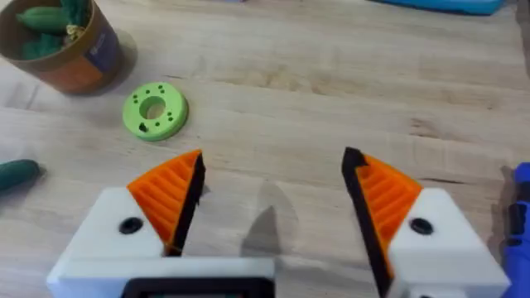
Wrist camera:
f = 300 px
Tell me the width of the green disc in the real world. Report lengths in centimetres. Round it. Approximately 8 centimeters.
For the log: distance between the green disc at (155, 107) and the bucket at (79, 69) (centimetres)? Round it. Approximately 11 centimeters.
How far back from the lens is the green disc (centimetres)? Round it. Approximately 45 centimeters.
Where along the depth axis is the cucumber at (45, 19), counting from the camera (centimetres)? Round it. Approximately 42 centimeters.
